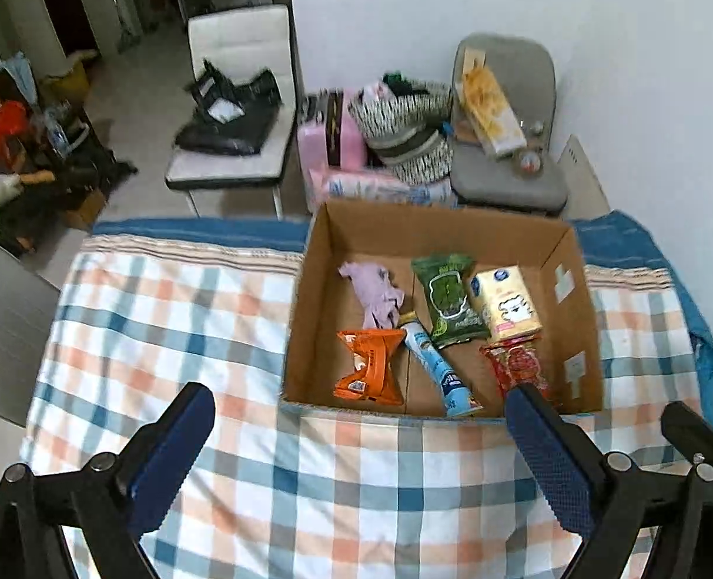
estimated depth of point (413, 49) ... 102.7 cm
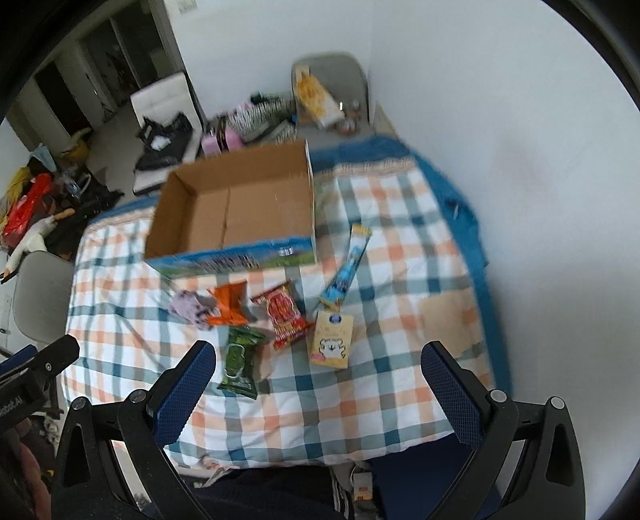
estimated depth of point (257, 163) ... 51.0 cm
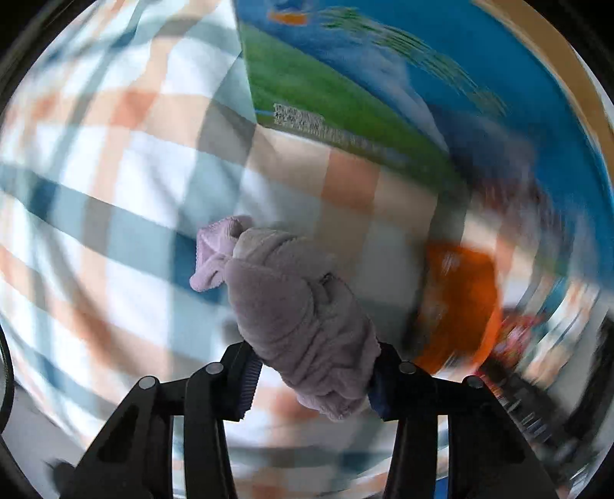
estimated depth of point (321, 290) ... 9.1 cm
